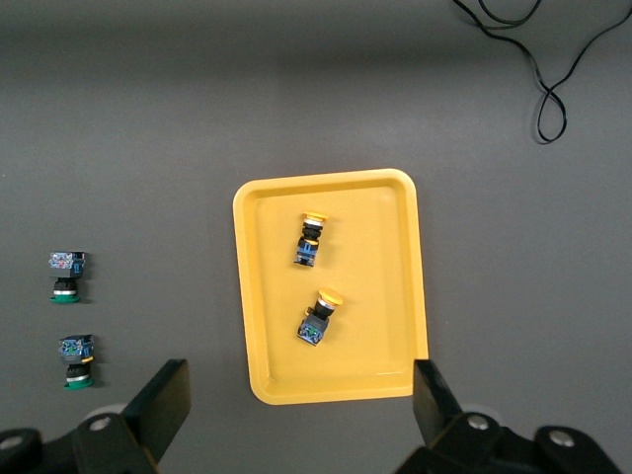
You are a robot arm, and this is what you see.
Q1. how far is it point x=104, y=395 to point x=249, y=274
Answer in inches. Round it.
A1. 12in

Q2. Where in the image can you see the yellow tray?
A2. x=396, y=296

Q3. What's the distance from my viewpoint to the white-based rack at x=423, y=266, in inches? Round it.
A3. No white-based rack in view, so I can't say.

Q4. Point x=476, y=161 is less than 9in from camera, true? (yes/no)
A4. no

